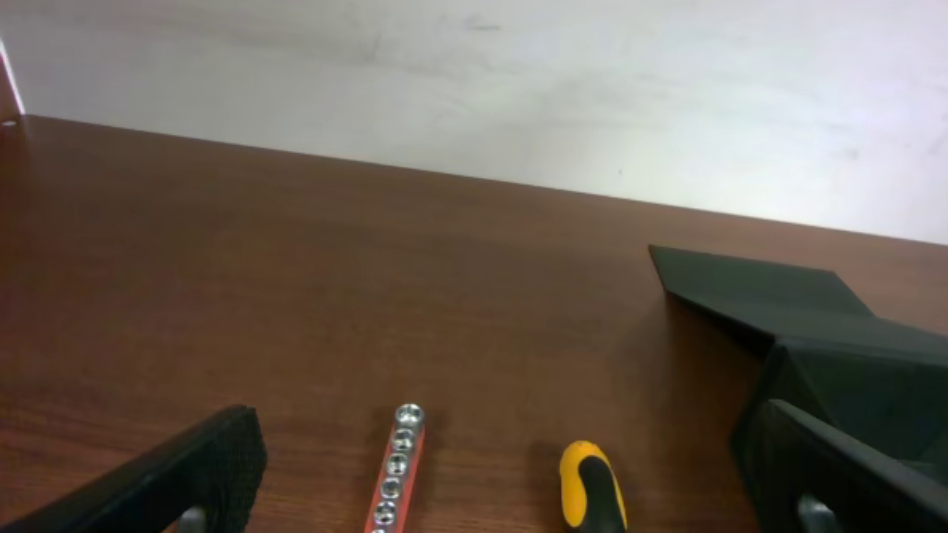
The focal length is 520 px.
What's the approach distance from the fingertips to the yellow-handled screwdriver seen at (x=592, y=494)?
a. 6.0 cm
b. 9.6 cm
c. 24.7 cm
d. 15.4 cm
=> b.
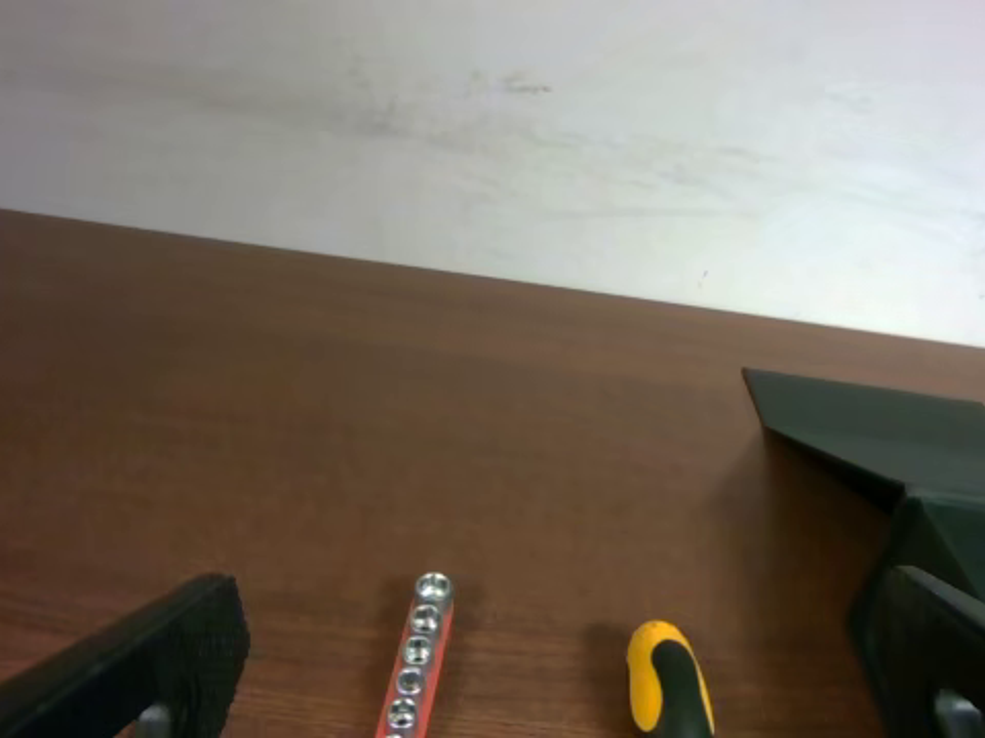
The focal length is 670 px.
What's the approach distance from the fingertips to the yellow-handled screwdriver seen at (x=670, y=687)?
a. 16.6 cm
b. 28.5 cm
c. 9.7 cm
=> c.
